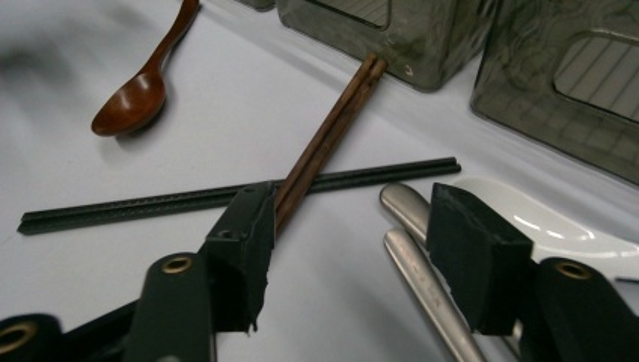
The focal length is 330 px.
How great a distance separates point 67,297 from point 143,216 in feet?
0.165

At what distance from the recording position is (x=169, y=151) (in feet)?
0.668

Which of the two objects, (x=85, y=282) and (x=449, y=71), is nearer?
(x=85, y=282)

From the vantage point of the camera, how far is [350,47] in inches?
8.74

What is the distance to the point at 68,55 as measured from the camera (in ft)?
0.958

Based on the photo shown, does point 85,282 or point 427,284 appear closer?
point 427,284

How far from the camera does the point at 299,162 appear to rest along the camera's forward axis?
17.3cm

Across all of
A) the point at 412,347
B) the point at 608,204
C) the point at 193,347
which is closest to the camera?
the point at 193,347

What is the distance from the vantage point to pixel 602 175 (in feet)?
0.503

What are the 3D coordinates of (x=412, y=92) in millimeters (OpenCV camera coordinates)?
(57, -55, 202)

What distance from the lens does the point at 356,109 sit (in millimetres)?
190

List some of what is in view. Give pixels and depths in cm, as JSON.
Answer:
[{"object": "white spoon", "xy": [544, 222], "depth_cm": 13.2}]

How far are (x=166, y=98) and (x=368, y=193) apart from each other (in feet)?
0.542

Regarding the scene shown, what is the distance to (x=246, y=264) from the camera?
7.1 centimetres

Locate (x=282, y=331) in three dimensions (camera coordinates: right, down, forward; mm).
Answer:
(-15, 62, 134)

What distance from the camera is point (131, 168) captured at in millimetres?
201

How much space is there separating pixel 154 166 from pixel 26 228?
2.90 inches

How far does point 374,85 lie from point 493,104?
68mm
